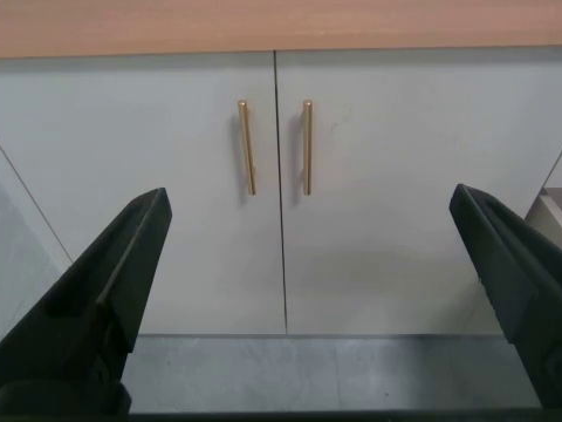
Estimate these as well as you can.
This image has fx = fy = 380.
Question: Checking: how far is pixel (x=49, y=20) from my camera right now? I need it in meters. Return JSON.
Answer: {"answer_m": 0.514}

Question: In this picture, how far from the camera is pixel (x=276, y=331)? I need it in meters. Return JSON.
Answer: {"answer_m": 0.919}

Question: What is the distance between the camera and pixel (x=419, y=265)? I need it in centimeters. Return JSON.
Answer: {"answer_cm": 73.9}

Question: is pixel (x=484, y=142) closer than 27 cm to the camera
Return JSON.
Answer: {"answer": false}

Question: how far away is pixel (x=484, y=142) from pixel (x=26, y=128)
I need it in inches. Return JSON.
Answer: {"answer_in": 25.4}

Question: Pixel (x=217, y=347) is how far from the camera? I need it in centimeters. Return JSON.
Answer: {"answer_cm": 102.5}

